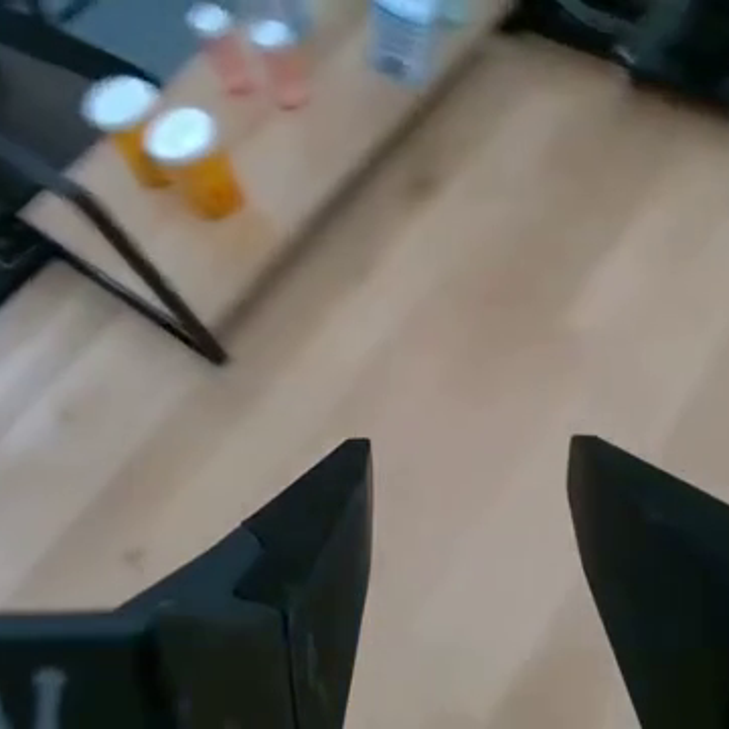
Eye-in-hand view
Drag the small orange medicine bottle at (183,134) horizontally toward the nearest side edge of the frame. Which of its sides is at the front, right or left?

left

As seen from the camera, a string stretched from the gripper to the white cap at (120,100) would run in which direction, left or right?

left

